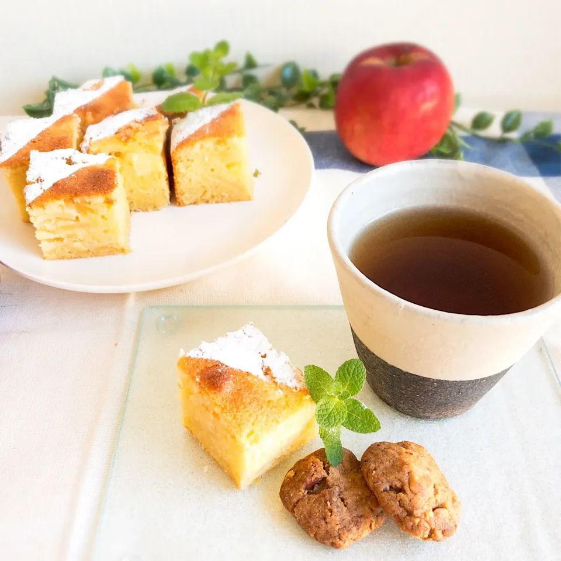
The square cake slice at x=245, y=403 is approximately 2.0 inches in width.
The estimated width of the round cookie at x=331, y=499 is 1.6 inches.
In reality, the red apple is 3.1 inches wide.
